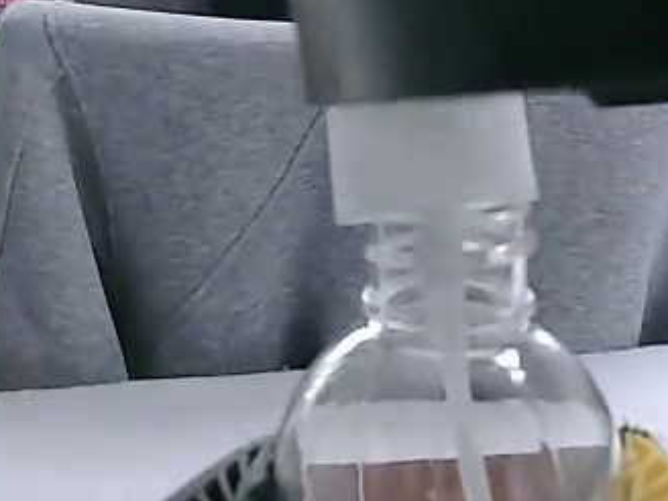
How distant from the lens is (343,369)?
11.2cm

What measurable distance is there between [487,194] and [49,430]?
0.437m

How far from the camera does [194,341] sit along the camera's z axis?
1.803ft

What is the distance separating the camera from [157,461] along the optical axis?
0.456 m

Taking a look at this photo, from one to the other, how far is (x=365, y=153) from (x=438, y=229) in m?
0.011

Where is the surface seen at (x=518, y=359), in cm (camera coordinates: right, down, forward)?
(2.2, 1.3, 10.6)

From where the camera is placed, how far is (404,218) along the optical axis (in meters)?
0.100

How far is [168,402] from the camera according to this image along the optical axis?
0.506 meters

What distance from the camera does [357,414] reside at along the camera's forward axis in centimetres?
10.8

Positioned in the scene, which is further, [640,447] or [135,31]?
[135,31]

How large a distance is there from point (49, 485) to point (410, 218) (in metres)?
0.392

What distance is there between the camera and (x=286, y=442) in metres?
0.117

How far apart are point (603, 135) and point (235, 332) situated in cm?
24.3

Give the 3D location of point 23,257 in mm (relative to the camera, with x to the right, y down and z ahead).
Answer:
(-170, 4, 520)

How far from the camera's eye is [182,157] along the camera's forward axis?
0.509m

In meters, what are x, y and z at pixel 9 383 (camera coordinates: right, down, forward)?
(-0.184, 0.076, 0.538)

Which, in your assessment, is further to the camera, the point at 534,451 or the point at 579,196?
the point at 579,196

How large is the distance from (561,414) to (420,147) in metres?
0.036

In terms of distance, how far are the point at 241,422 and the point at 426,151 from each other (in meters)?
0.401

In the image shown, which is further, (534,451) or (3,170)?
(3,170)

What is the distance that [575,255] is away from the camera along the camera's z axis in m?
0.533
